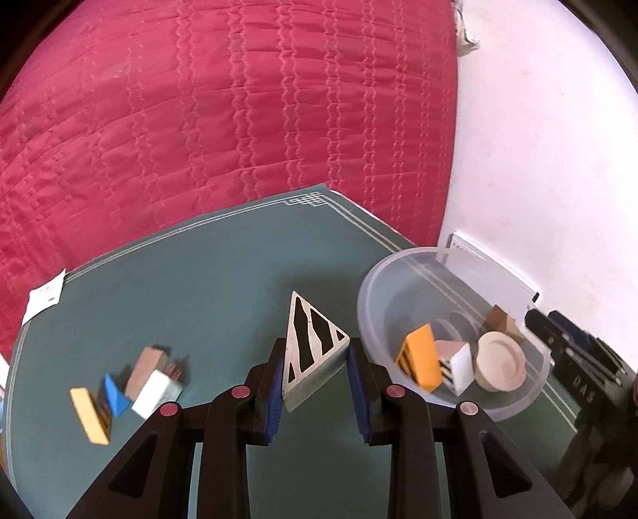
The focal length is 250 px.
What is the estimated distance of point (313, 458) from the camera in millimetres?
150

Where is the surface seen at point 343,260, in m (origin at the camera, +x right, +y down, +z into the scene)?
(0.031, -0.027, 0.332)

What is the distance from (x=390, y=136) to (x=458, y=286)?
1.488 feet

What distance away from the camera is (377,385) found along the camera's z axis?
84 mm

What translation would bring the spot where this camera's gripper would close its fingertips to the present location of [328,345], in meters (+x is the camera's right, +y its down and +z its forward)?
(0.004, -0.006, -0.022)

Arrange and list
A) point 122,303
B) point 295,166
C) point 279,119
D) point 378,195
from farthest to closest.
point 378,195 → point 295,166 → point 279,119 → point 122,303

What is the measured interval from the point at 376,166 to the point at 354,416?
578mm

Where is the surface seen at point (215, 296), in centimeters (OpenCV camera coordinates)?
(-12.8, 2.0, 28.2)

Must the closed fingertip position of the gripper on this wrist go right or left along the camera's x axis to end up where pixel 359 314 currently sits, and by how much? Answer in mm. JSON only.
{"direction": "right", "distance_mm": 35}

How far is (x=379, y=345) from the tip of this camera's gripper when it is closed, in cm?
7.8

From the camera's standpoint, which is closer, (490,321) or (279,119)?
(490,321)

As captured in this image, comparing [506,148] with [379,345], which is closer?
[379,345]

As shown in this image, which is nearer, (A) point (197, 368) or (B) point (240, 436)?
(B) point (240, 436)

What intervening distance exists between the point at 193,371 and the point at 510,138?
2.981 feet

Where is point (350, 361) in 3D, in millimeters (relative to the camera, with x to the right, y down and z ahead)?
(13, 36, 105)

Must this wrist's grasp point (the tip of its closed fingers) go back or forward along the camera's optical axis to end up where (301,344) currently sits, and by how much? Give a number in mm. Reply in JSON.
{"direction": "back", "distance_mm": 22}

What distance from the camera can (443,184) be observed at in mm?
727

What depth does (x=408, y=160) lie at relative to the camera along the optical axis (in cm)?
60.6

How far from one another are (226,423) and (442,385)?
0.645 ft

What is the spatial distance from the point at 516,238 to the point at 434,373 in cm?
71.0

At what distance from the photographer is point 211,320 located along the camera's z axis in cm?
25.4

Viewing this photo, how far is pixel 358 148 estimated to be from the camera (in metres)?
0.527

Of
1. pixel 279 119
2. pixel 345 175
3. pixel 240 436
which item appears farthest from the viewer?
pixel 345 175

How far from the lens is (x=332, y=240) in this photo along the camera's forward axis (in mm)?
371

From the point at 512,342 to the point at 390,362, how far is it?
0.474 feet

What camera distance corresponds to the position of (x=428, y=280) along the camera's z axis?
29.6 centimetres

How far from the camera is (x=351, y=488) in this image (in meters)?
0.131
